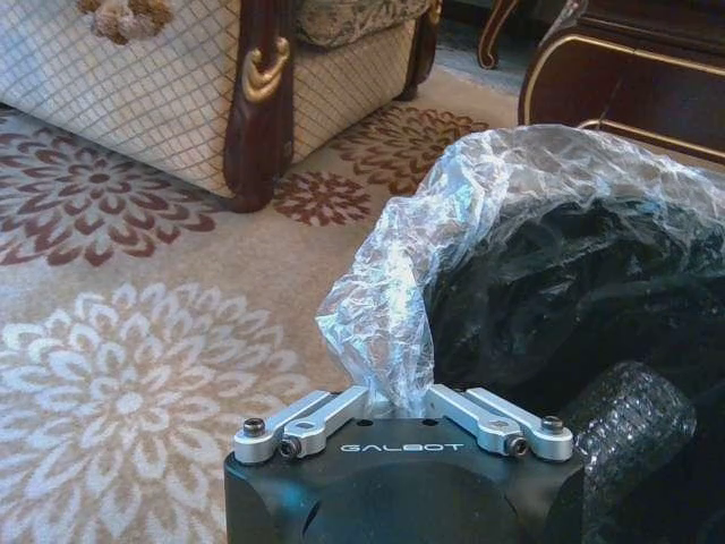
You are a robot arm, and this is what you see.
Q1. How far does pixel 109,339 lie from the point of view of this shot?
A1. about 24.9 inches

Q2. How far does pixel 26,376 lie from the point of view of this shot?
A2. about 22.6 inches

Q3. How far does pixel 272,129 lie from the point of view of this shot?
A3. about 32.3 inches

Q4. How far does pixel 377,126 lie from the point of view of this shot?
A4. about 51.3 inches

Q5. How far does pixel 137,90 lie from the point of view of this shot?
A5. about 30.6 inches

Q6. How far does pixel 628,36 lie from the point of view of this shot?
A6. about 22.3 inches

